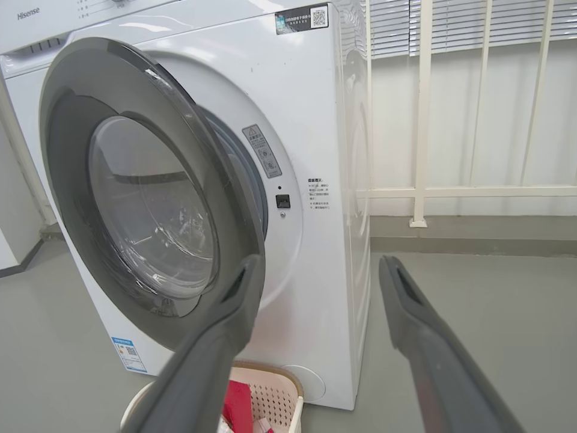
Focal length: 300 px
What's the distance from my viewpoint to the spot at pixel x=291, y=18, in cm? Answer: Roughly 35.2 centimetres.
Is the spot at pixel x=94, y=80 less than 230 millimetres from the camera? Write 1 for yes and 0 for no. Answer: 0
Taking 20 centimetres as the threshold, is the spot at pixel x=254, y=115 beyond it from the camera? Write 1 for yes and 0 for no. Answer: 1
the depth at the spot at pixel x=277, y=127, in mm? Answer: About 403 millimetres from the camera.
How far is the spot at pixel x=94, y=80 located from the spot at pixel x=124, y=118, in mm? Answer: Estimated: 71 millimetres.
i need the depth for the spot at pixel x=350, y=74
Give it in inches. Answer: The spot at pixel x=350, y=74 sits about 17.3 inches away.
